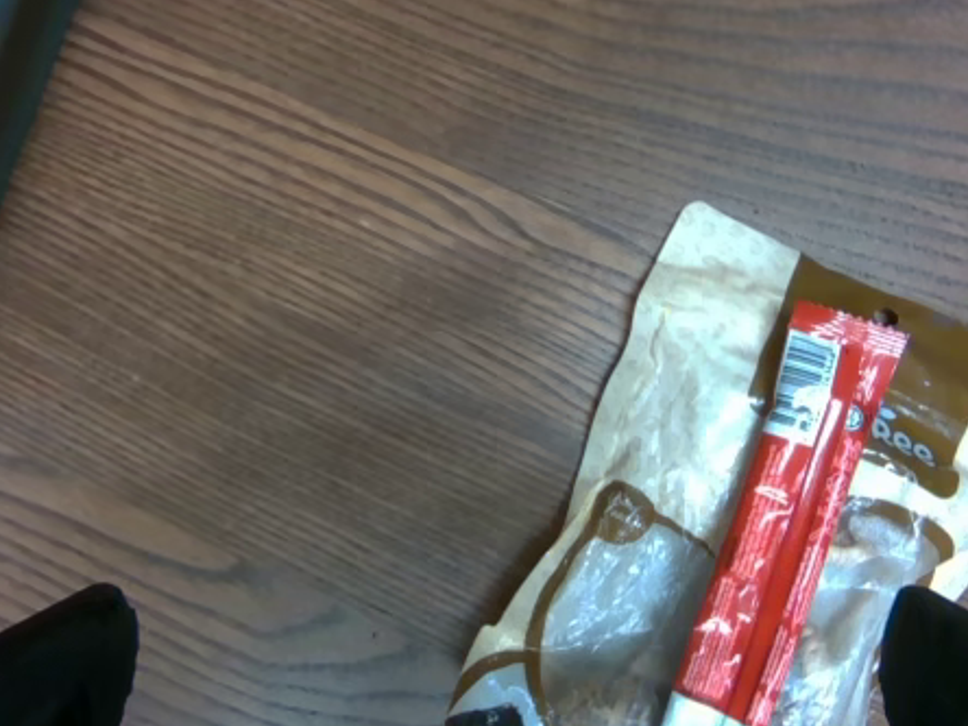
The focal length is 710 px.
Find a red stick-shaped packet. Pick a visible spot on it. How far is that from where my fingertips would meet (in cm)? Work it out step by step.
Where the fingertips would meet: at (492, 627), depth ~ 9.5 cm
Red stick-shaped packet: at (842, 352), depth ~ 21.2 cm
Forward = object depth - fingertip depth = 21.2 - 9.5 = 11.7 cm
Right of the fingertips ~ 10.4 cm
Down from the fingertips ~ -4.1 cm
Distance = sqrt(forward**2 + right**2 + down**2) = sqrt(11.7**2 + 10.4**2 + (-4.1)**2) = 16.2 cm
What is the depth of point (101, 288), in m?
0.264
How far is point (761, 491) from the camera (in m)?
0.212
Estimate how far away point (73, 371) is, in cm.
26.4
